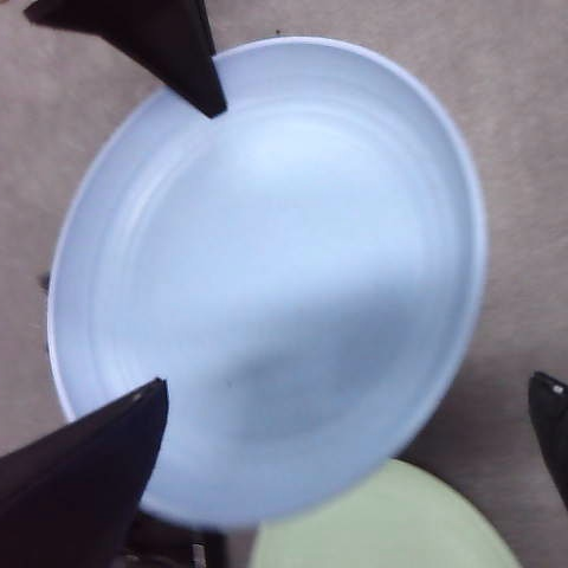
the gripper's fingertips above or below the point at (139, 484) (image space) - above
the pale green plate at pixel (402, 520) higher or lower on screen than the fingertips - lower
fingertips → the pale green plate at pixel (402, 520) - 9 inches
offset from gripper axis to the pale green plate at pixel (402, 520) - right: 1 inch, then down: 7 inches
